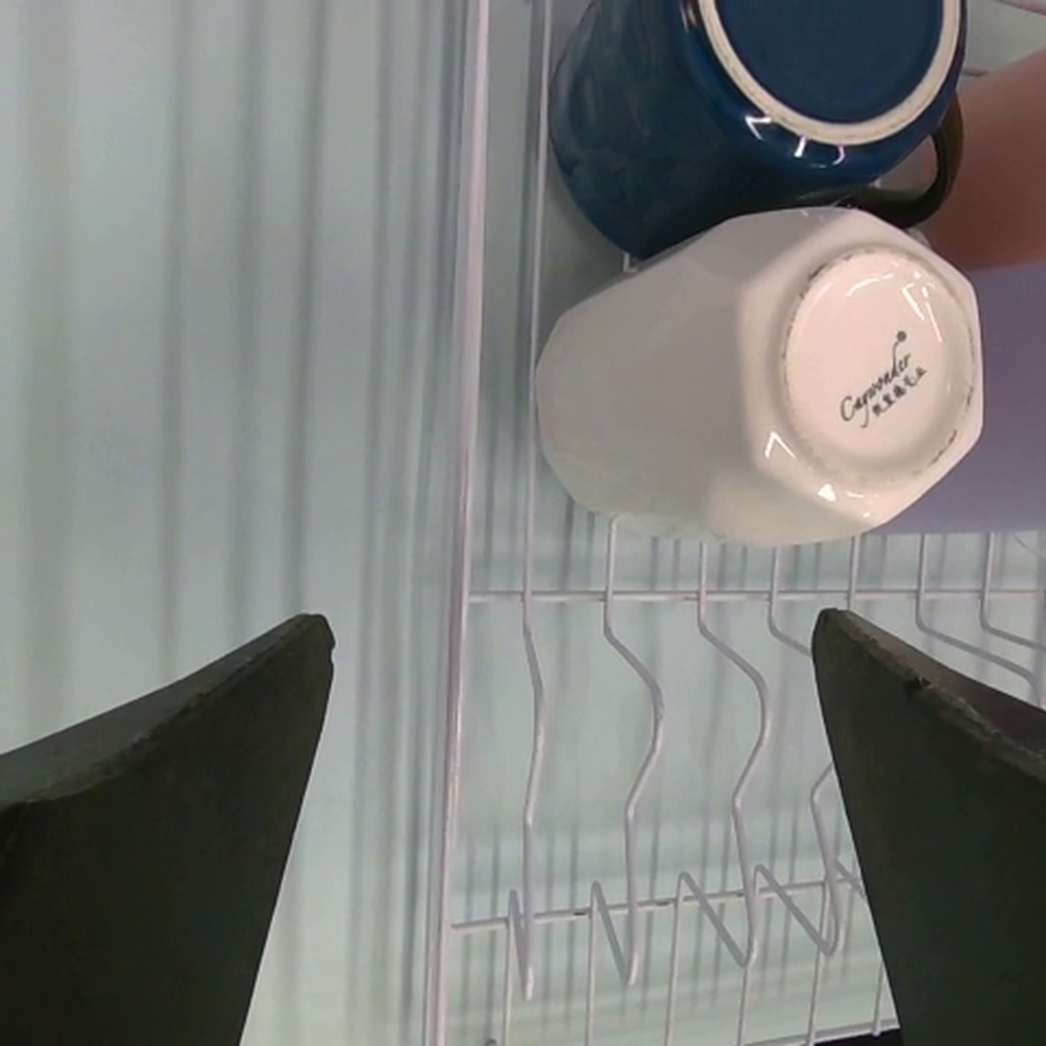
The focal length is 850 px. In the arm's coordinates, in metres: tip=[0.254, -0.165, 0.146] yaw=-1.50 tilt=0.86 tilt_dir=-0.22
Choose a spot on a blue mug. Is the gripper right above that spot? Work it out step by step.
Blue mug: pixel (700, 114)
Going straight down, the gripper lands at: (443, 555)
Gap right in the image: about 0.045 m
Gap up in the image: about 0.109 m
Image right, in the arm's axes = (cos(yaw), sin(yaw)) = (cos(-1.50), sin(-1.50)) = (0.071, -0.997)
Image up, in the arm's axes = (-sin(yaw), cos(yaw)) = (0.997, 0.071)
Move = gap right * image right + gap up * image up = 0.045 * (0.071, -0.997) + 0.109 * (0.997, 0.071) = (0.112, -0.037) m
Goal = tip + move = (0.254, -0.165) + (0.112, -0.037) = (0.366, -0.202) m
Length of the move = sqrt(0.112^2 + (-0.037)^2) = 0.118 m
Lined up (within 0.02 m)? 0.118 >= 0.02, so no
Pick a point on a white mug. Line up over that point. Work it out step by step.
White mug: pixel (770, 386)
Going straight down, the gripper lands at: (443, 555)
Gap right in the image: about 0.042 m
Gap up in the image: about 0.044 m
Image right, in the arm's axes = (cos(yaw), sin(yaw)) = (cos(-1.50), sin(-1.50)) = (0.071, -0.997)
Image up, in the arm's axes = (-sin(yaw), cos(yaw)) = (0.997, 0.071)
Move = gap right * image right + gap up * image up = 0.042 * (0.071, -0.997) + 0.044 * (0.997, 0.071) = (0.047, -0.039) m
Goal = tip + move = (0.254, -0.165) + (0.047, -0.039) = (0.301, -0.204) m
Length of the move = sqrt(0.047^2 + (-0.039)^2) = 0.061 m
Lined up already (within 0.02 m)? 0.061 >= 0.02, so no
